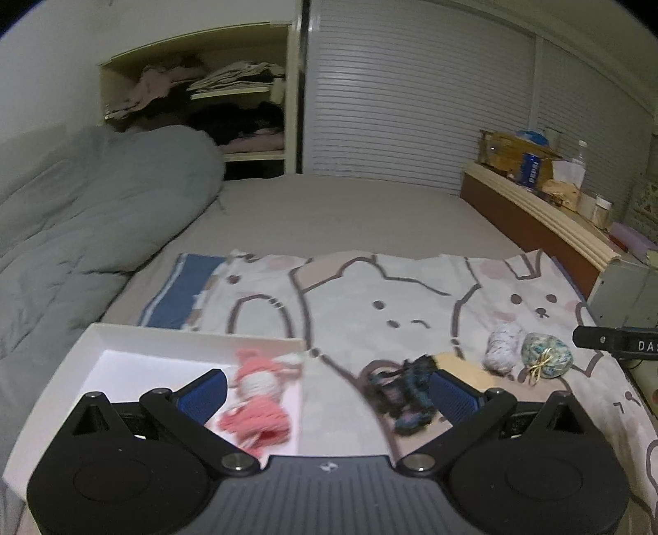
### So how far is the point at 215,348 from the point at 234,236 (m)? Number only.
0.387

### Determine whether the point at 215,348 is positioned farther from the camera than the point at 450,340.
no

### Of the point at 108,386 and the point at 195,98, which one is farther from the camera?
point at 195,98

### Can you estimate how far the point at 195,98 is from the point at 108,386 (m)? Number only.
1.003

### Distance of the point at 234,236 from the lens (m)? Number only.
0.672

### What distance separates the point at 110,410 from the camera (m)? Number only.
0.072

